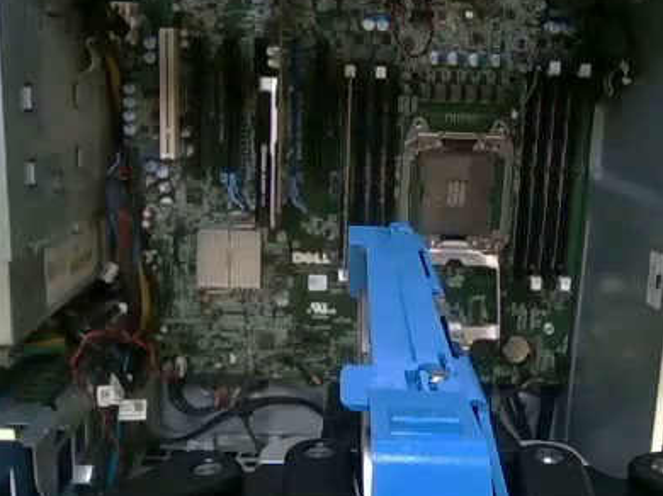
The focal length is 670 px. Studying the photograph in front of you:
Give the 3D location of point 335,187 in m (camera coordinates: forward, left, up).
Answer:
(0.465, -0.003, 0.043)

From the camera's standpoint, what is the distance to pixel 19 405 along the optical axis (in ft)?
1.28

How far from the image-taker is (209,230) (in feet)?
1.54

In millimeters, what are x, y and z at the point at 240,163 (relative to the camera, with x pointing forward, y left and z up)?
(461, 63, 59)

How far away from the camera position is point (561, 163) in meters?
0.46

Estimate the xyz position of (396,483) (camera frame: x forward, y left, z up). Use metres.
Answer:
(0.095, -0.009, -0.033)

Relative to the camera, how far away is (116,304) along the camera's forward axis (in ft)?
1.48

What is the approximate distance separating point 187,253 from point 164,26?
0.16 metres

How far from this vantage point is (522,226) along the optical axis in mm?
469

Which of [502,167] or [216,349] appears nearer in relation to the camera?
[502,167]

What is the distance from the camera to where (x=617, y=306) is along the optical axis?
412 mm

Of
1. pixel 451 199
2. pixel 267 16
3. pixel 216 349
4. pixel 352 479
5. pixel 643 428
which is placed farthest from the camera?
pixel 216 349

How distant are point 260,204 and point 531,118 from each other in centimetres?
19.8

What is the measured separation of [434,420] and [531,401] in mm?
449

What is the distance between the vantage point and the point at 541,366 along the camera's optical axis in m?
0.50

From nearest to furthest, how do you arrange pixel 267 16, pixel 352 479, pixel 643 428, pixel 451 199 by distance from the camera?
pixel 352 479
pixel 643 428
pixel 267 16
pixel 451 199

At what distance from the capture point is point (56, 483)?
40.0cm

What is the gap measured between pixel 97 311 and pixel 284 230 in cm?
13.5

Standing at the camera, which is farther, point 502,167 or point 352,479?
point 502,167

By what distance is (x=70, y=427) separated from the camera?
414 mm

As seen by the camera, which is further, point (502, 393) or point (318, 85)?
point (502, 393)

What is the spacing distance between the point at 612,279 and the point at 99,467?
351 millimetres

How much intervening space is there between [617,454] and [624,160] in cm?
17.8
